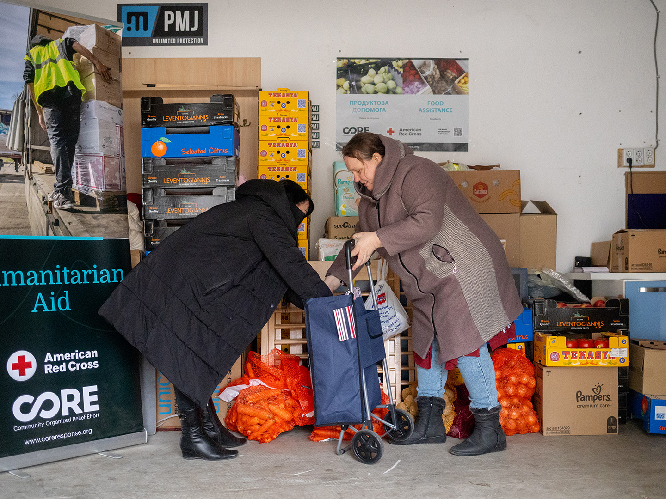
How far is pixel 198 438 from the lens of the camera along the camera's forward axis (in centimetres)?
238

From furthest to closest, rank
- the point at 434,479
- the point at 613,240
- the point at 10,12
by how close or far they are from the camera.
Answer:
the point at 613,240 > the point at 10,12 > the point at 434,479

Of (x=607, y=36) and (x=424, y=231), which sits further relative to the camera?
(x=607, y=36)

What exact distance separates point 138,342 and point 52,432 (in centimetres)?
61

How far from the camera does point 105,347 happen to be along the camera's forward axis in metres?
2.55

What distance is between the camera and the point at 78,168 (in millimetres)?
2781

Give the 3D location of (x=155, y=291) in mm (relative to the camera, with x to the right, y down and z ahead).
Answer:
(-789, 188, 2270)

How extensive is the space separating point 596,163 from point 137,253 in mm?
3381

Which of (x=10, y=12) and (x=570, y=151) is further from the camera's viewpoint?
(x=570, y=151)

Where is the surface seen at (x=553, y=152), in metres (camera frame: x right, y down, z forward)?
(1.69, -0.74, 3.90)

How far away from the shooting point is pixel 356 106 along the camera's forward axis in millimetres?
3851

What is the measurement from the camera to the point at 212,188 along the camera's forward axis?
3.26m

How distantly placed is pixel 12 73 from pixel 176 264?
52.8 inches

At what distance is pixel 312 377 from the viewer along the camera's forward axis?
230cm

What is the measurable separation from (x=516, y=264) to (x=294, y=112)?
180 cm

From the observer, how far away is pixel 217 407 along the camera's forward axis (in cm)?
293

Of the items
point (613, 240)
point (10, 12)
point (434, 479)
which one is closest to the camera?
point (434, 479)

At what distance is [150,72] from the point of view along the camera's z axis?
3.91 metres

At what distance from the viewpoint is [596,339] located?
9.21 feet

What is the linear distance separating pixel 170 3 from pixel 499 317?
3325 mm

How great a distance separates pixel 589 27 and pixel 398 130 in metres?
1.64

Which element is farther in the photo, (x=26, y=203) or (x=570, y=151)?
(x=570, y=151)

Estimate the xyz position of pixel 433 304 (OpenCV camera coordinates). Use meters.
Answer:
(0.47, 0.26, 2.38)
